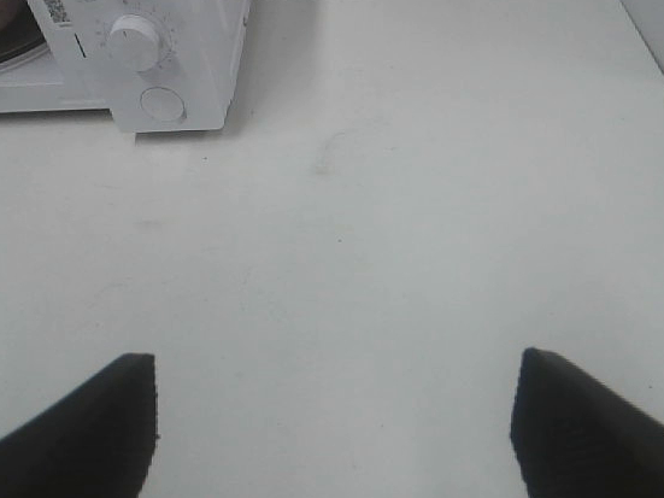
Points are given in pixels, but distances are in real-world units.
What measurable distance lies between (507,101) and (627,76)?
0.116 m

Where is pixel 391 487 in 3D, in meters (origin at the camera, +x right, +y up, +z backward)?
(0.033, -0.135, -0.344)

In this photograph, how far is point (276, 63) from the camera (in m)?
0.603

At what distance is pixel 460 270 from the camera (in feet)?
1.420

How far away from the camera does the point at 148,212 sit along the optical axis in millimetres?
489

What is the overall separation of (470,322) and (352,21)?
383 mm

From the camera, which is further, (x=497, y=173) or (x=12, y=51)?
(x=12, y=51)

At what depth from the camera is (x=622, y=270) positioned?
1.391 ft

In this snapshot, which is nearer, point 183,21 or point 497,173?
point 183,21

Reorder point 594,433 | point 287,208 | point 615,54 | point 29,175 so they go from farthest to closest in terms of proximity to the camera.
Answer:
point 615,54 → point 29,175 → point 287,208 → point 594,433

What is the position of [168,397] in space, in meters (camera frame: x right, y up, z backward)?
(-0.105, -0.095, -0.388)

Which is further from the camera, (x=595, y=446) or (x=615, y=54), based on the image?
(x=615, y=54)

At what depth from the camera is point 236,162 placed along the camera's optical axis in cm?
51.9

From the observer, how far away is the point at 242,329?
0.415 metres

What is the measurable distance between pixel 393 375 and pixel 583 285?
0.490 feet

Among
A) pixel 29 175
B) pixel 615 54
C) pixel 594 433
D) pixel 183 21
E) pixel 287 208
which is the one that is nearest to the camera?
pixel 594 433

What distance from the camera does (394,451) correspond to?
35.7cm

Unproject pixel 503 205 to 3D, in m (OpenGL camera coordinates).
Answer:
(0.133, 0.034, -0.469)

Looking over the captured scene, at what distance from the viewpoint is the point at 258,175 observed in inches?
19.96

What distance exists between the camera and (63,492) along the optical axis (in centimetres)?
8.2

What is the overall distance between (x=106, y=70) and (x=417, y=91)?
0.272m

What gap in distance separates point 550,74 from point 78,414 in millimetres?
564

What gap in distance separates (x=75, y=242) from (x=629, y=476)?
1.519ft
